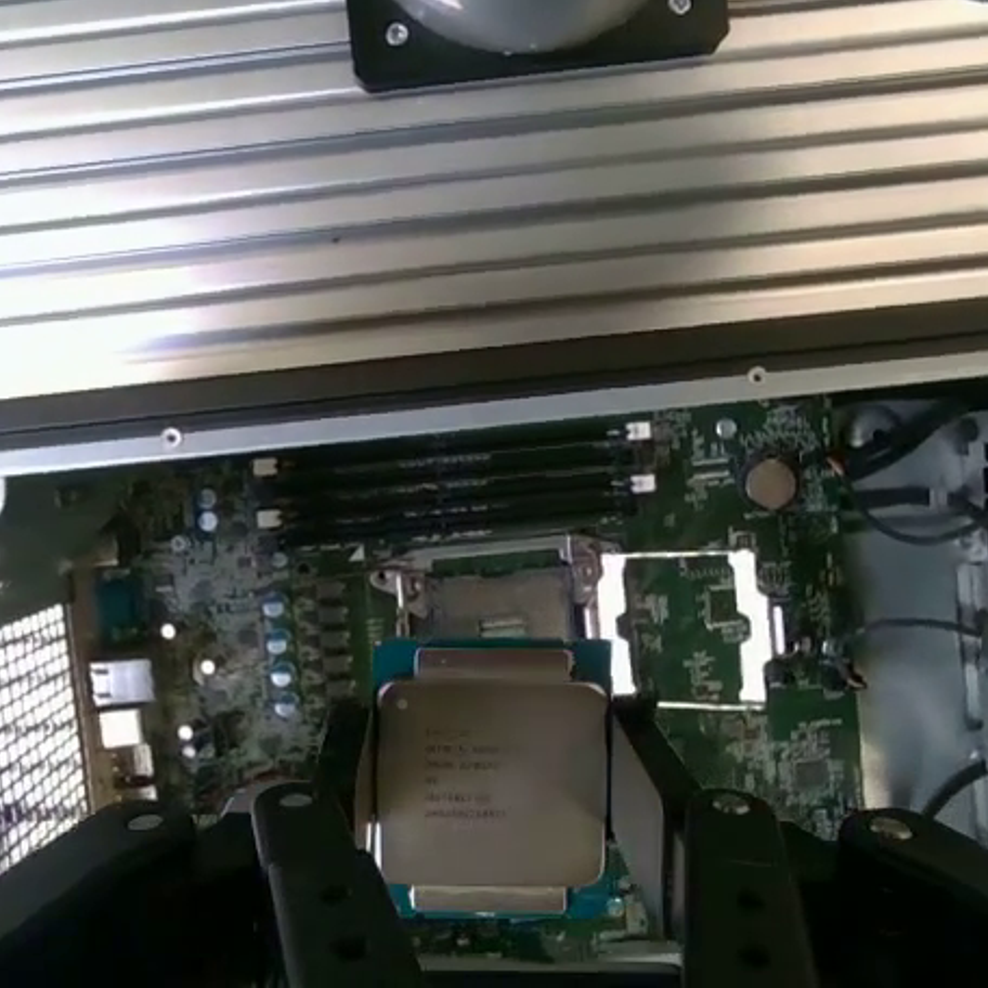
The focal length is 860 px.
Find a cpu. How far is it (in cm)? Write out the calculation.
Pixel: (488, 781)
Edge pixels: (491, 914), (494, 647)
Apparent size = sqrt((494 - 491)^2 + (914 - 647)^2) = 267 px
Physical size: about 4.9 cm
Depth = focal length * physical size / apparent size = 860 * 4.9 / 267 = 15.8 cm
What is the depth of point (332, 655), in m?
0.350
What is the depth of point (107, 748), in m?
0.332
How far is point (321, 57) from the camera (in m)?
0.367
